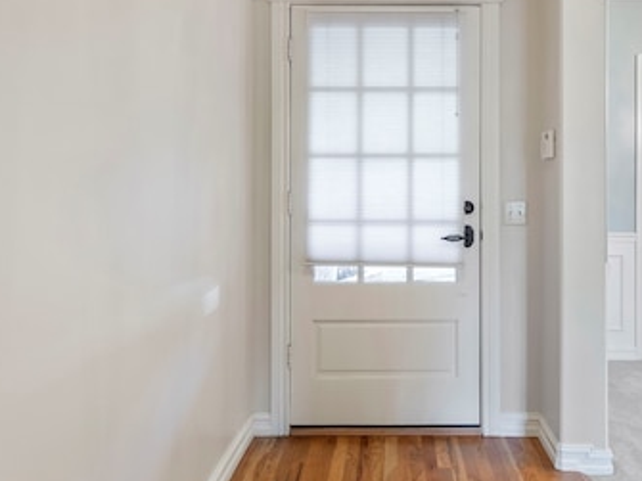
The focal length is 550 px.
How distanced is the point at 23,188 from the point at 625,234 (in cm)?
406

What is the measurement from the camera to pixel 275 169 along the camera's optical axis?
277cm

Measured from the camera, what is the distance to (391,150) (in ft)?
8.83

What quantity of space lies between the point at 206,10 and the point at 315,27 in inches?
31.0

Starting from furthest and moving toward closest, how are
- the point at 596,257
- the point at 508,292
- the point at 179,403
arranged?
the point at 508,292
the point at 596,257
the point at 179,403

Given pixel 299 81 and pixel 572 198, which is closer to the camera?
pixel 572 198

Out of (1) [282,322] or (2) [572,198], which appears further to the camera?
(1) [282,322]

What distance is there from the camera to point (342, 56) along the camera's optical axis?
2.72 metres

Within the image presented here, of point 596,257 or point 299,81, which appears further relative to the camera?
point 299,81

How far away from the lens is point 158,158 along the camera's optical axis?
166cm

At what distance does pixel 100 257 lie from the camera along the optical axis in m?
1.33

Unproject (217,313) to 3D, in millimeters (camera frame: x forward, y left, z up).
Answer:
(2254, 402, -291)

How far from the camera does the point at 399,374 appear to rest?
9.01 ft

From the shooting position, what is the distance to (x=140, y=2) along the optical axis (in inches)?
60.4

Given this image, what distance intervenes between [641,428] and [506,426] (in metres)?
0.75

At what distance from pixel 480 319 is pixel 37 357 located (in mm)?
2075

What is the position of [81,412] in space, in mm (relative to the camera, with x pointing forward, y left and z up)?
(1252, 508, -372)

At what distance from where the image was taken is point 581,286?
2261mm

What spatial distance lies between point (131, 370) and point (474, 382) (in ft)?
5.86

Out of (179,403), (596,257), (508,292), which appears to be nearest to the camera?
(179,403)

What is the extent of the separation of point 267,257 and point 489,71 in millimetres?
1449

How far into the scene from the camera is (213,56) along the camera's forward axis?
7.17ft

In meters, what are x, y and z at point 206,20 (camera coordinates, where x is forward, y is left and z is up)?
(2.09, 0.42, 0.82)
